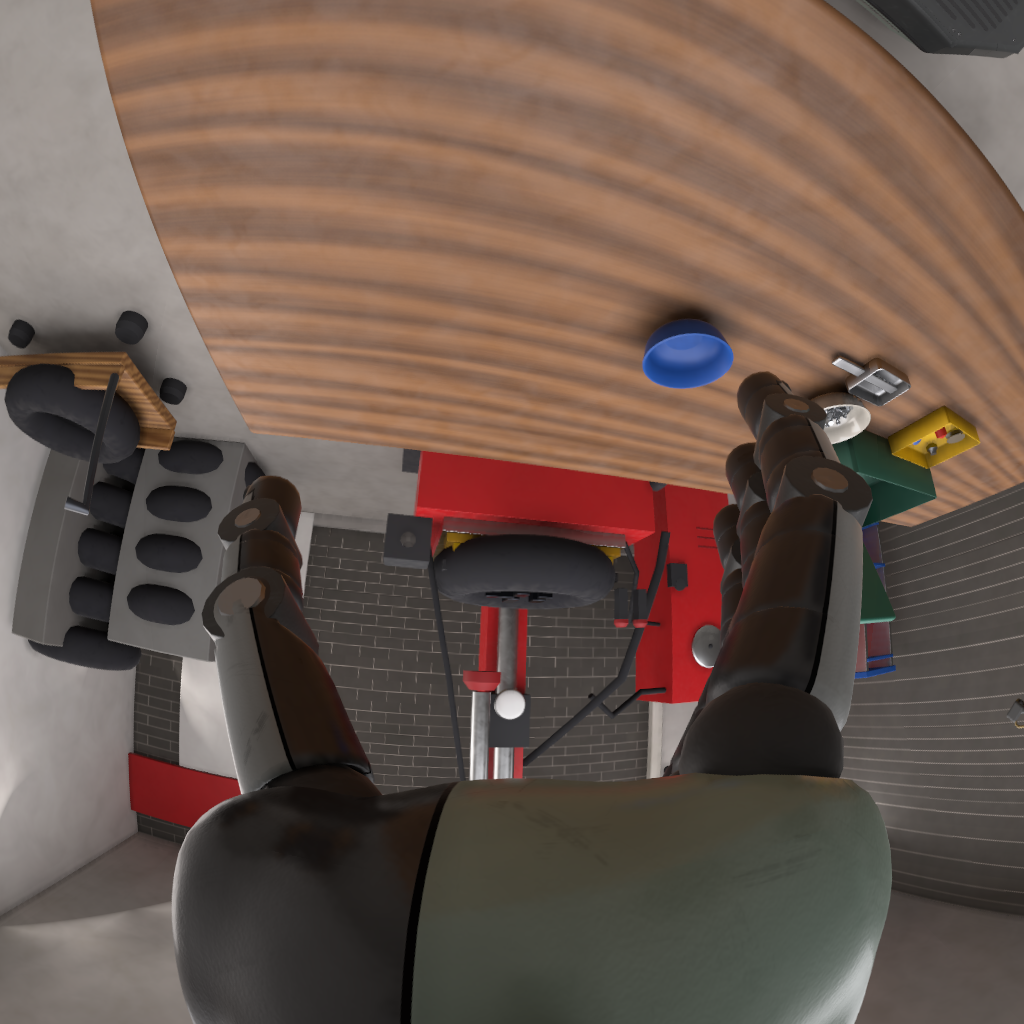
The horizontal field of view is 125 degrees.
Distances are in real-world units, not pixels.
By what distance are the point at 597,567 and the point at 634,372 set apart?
1.357m

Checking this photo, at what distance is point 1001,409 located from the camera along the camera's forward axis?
42.3 cm

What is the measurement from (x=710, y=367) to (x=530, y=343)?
0.611 feet

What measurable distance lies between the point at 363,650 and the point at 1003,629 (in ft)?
15.525

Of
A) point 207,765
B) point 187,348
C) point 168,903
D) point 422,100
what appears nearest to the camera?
point 422,100

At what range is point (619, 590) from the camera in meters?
1.871

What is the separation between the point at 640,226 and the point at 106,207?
5.383 ft

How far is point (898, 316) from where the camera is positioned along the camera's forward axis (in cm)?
33.3

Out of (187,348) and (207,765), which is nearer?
(187,348)

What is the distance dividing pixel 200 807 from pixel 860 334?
15.101 feet

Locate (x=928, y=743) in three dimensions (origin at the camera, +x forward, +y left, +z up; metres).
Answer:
(2.061, -2.917, -1.621)

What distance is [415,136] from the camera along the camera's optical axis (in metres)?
0.235

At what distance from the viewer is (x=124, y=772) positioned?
2547 millimetres

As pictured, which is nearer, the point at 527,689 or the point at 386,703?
the point at 386,703

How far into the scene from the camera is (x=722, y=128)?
210 millimetres

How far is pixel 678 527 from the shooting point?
2.766 meters

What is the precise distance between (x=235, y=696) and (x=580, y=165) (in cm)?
34.2

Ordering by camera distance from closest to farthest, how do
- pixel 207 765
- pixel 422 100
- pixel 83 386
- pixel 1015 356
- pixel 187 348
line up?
pixel 422 100 → pixel 1015 356 → pixel 83 386 → pixel 187 348 → pixel 207 765

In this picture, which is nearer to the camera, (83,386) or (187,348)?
(83,386)

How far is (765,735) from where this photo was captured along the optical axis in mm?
37

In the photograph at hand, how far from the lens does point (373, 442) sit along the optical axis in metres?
0.681

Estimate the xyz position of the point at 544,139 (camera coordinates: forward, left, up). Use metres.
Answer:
(0.238, -0.021, 0.243)

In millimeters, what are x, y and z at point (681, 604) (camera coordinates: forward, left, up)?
(2614, -1004, -548)
